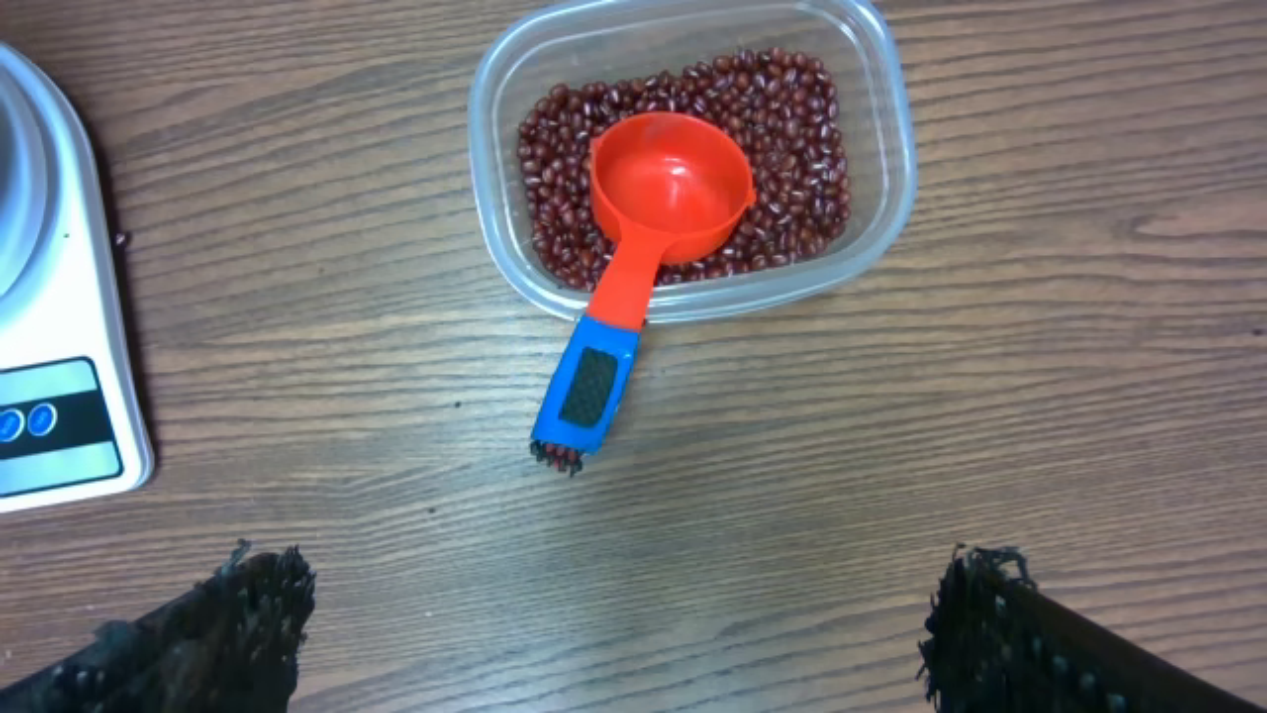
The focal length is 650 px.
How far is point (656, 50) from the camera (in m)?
0.257
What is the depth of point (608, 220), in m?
0.247
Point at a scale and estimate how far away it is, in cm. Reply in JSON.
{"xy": [76, 454], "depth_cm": 28.4}
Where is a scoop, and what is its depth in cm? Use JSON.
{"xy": [670, 171], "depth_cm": 27.7}
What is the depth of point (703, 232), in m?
0.243
